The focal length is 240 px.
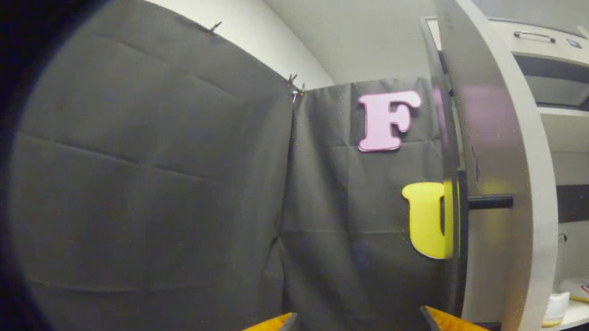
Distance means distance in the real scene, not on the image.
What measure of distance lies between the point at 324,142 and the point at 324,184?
7.3 centimetres

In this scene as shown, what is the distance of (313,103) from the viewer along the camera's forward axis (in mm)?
384

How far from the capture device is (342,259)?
27.6cm

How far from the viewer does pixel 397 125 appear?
12.07 inches

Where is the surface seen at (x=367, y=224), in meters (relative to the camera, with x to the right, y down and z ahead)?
(0.091, 0.085, 0.278)

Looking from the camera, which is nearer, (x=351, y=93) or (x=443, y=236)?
(x=443, y=236)

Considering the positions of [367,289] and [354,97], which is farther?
[354,97]

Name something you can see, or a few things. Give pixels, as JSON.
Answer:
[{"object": "shoe cabinet", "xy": [566, 171]}]

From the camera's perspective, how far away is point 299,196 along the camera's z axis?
32.6 centimetres

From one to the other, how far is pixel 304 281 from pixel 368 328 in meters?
0.118

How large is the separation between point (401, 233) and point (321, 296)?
14.7cm

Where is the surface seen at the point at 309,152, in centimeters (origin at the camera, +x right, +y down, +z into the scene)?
(2.1, -2.2, 34.7)

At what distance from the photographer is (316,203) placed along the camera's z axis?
314 mm

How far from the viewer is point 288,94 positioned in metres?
0.396

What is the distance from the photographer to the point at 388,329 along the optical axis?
0.731 ft

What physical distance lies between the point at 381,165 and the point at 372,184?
33 millimetres

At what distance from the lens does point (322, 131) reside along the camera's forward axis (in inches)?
13.91
